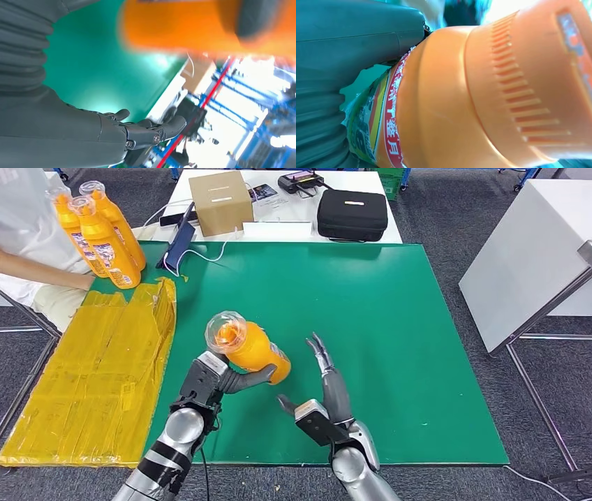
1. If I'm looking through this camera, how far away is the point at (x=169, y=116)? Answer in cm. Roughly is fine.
The range from the camera to the point at (x=169, y=116) is 112 cm.
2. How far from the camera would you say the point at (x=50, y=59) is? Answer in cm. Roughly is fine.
The point at (x=50, y=59) sits 27 cm from the camera.
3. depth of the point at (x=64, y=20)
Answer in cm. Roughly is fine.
The depth of the point at (x=64, y=20) is 25 cm.
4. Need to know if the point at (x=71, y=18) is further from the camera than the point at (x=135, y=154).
No
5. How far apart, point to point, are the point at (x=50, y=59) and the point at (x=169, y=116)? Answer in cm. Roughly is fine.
Between the point at (x=50, y=59) and the point at (x=169, y=116), the distance is 95 cm.
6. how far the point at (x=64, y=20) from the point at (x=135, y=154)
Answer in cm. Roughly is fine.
The vector from the point at (x=64, y=20) to the point at (x=135, y=154) has a length of 68 cm.
